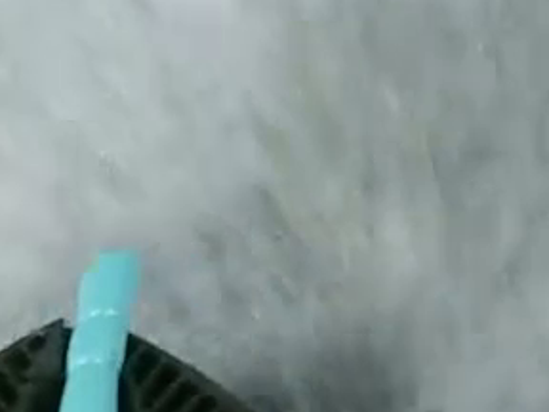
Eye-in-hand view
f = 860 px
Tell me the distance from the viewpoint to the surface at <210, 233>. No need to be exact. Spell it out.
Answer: Seventeen centimetres
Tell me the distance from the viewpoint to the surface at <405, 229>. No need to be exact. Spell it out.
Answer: Seventeen centimetres
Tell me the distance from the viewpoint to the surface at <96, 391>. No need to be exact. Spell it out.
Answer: Twelve centimetres
